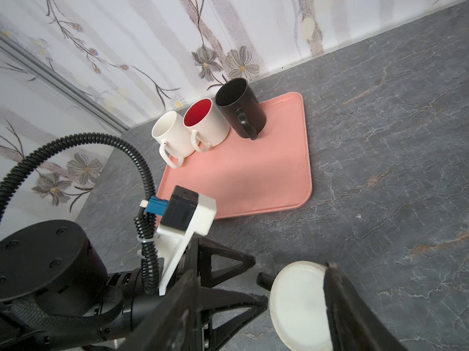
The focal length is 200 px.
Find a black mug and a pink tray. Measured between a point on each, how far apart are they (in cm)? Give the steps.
Black mug: pixel (237, 103), depth ≈ 38.7 cm
Pink tray: pixel (255, 176), depth ≈ 40.0 cm
Offset in the image plane ≈ 13.8 cm
Depth offset = 40.0 − 38.7 = 1.3 cm
Distance = √(offset in the image plane² + depth offset²) = √(13.8² + 1.3²) = 13.9 cm
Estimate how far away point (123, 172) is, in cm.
65.3
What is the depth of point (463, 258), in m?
0.221
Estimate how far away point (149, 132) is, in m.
0.708
